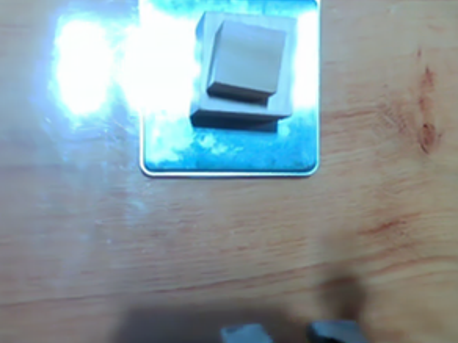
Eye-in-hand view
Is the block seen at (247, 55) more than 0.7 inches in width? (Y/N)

Y

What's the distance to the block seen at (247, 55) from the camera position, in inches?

around 13.0 inches

